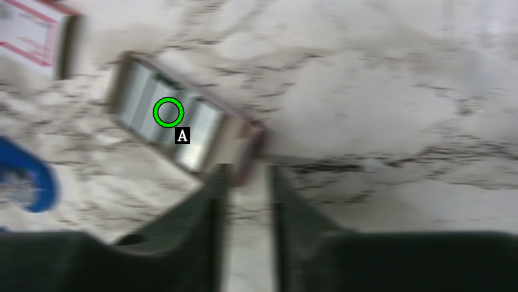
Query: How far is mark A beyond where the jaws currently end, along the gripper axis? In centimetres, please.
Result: 4.0 cm.
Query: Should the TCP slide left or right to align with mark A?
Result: left
